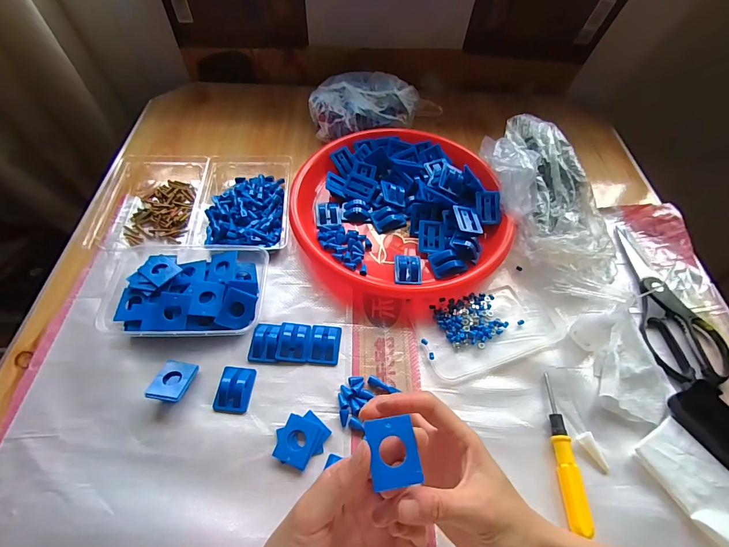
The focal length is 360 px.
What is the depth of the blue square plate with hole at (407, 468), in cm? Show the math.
Endpoints: (385, 417), (399, 489)
Real size ≈ 4.7 cm
Size in pixels = sqrt((399 - 385)^2 + (489 - 417)^2) = 73 px
Depth = focal length * real size / size in pixels = 360 * 4.7 / 73 = 23.2 cm
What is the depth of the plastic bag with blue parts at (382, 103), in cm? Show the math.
Endpoints: (315, 133), (441, 111)
Real size ≈ 21.7 cm
Size in pixels = sqrt((441 - 315)^2 + (133 - 111)^2) = 128 px
Depth = focal length * real size / size in pixels = 360 * 21.7 / 128 = 61.0 cm
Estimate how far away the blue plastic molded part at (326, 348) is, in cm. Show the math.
Endpoints: (327, 325), (322, 365)
Real size ≈ 4.4 cm
Size in pixels = sqrt((327 - 322)^2 + (365 - 325)^2) = 40 px
Depth = focal length * real size / size in pixels = 360 * 4.4 / 40 = 39.6 cm
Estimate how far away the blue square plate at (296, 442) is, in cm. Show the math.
Endpoints: (306, 419), (285, 464)
Real size ≈ 4.8 cm
Size in pixels = sqrt((306 - 285)^2 + (464 - 419)^2) = 50 px
Depth = focal length * real size / size in pixels = 360 * 4.8 / 50 = 34.6 cm
